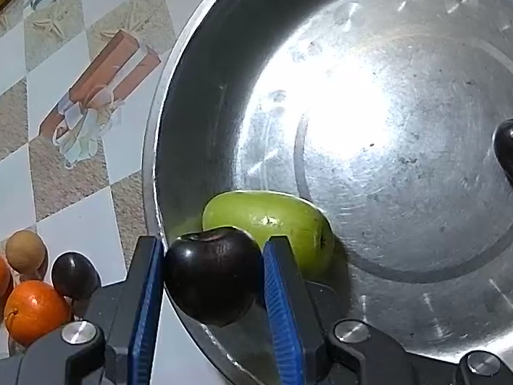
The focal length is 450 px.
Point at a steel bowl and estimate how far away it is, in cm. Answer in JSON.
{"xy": [353, 70], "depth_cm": 19.9}
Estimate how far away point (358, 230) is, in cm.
17.6
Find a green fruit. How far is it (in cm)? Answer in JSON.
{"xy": [264, 214], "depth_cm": 16.3}
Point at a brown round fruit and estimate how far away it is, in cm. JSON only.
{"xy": [27, 253], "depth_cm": 24.5}
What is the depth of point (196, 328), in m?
0.16
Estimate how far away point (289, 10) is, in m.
0.22
